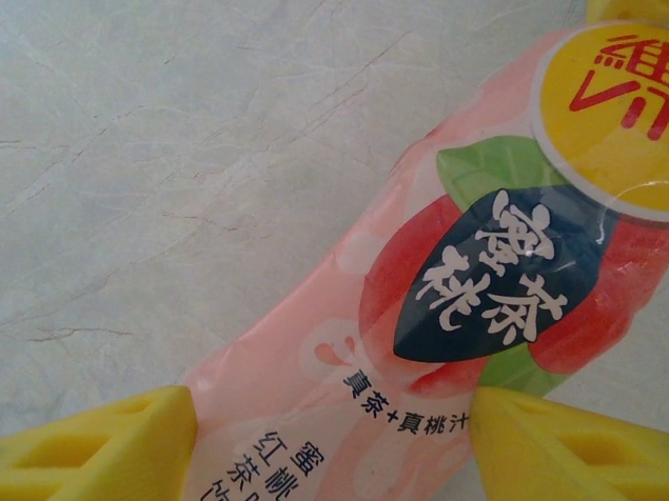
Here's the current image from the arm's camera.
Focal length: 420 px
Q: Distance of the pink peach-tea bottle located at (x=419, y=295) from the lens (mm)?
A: 90
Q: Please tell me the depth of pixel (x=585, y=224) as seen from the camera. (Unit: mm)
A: 83
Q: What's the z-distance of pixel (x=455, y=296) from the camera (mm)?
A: 87
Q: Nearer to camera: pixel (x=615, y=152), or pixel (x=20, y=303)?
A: pixel (x=615, y=152)
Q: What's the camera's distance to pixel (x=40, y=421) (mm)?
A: 174
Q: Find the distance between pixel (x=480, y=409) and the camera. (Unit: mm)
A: 87
